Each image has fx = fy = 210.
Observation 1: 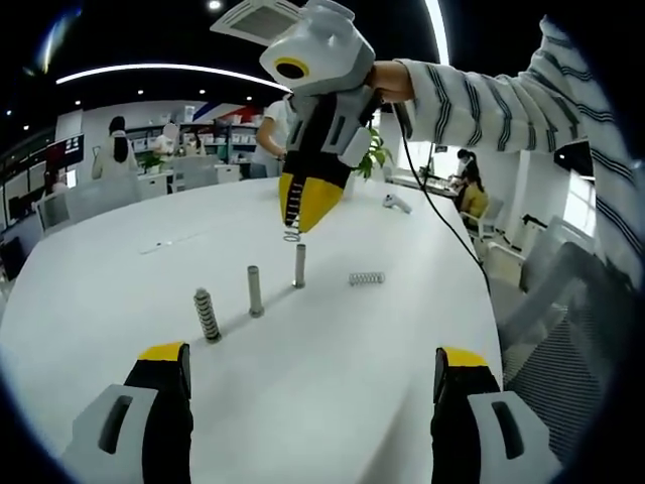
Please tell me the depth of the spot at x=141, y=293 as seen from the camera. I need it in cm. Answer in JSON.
{"value_cm": 21.6}

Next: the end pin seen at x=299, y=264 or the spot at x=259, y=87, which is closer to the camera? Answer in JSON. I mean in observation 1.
{"value": "end pin seen at x=299, y=264"}

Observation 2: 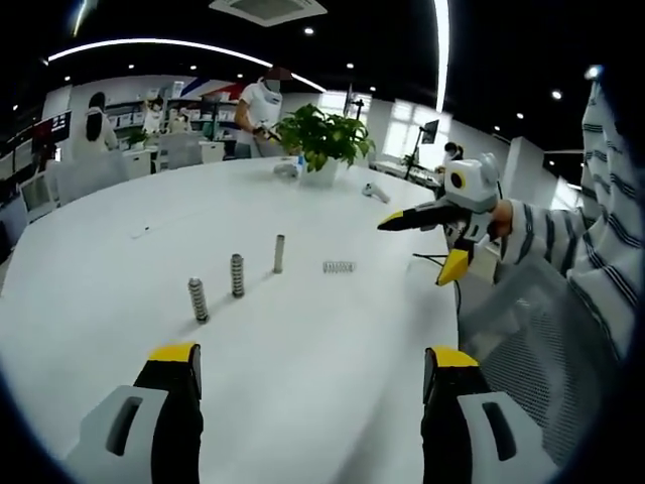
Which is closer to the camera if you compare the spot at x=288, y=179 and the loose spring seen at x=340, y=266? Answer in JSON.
{"value": "loose spring seen at x=340, y=266"}

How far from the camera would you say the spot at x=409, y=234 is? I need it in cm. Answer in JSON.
{"value_cm": 55.3}

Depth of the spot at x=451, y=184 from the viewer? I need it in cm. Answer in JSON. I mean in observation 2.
{"value_cm": 24.9}

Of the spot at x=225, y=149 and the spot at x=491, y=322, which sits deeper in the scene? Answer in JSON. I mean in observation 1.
{"value": "spot at x=225, y=149"}

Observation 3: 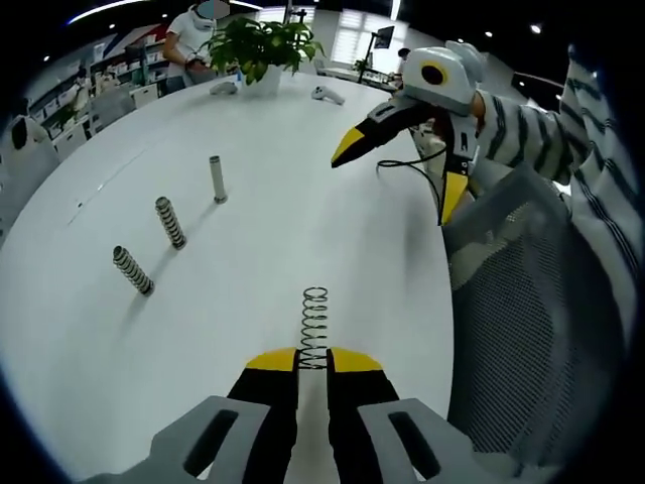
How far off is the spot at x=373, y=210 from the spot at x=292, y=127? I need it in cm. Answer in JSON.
{"value_cm": 28.9}

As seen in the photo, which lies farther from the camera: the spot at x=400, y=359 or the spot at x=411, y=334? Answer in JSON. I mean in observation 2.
{"value": "spot at x=411, y=334"}

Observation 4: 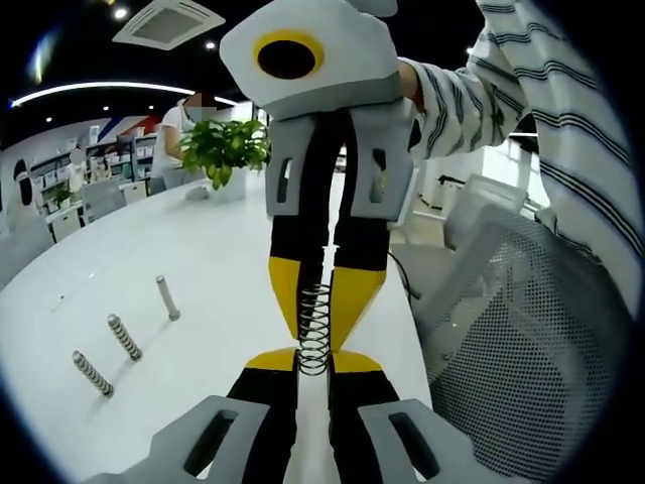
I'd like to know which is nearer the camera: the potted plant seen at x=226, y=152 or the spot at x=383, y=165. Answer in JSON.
{"value": "spot at x=383, y=165"}

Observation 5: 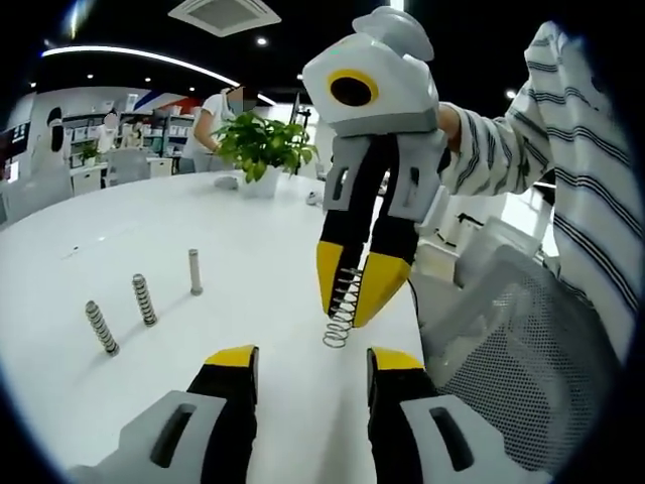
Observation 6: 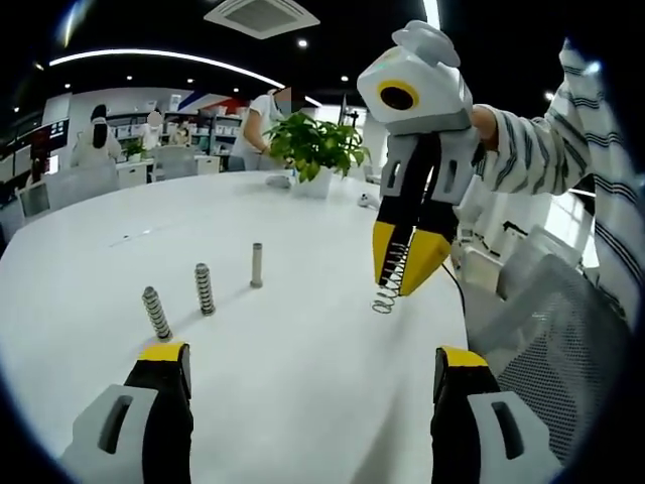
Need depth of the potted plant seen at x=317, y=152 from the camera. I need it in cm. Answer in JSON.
{"value_cm": 69.0}

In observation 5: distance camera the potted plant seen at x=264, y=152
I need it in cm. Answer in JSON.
{"value_cm": 66.2}

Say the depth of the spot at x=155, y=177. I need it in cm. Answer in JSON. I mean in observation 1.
{"value_cm": 203.5}

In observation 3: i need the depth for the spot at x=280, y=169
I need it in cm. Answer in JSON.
{"value_cm": 29.3}

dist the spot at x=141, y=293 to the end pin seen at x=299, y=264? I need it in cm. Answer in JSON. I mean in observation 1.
{"value_cm": 23.3}

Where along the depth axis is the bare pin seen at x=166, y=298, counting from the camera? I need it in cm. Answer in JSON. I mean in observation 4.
{"value_cm": 19.7}

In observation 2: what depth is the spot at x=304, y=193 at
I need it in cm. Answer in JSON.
{"value_cm": 71.6}

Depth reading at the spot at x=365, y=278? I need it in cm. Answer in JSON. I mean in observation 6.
{"value_cm": 32.8}

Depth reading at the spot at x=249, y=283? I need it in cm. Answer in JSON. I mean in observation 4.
{"value_cm": 29.2}

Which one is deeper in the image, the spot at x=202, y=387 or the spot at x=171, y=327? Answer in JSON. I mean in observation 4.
{"value": "spot at x=171, y=327"}

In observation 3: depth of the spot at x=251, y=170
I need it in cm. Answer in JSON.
{"value_cm": 28.3}

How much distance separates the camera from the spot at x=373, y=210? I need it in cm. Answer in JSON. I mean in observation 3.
{"value_cm": 26.5}

